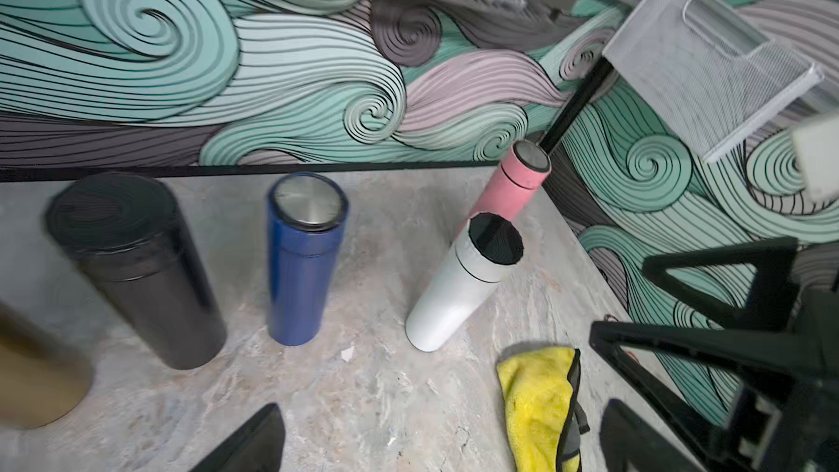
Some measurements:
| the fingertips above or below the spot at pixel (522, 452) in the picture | Above. |
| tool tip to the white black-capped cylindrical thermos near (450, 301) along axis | 8.7 inches. |
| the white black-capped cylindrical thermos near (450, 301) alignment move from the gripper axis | Right 0.4 inches, then down 5.4 inches. |
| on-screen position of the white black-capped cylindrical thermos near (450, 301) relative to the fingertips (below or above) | Above. |
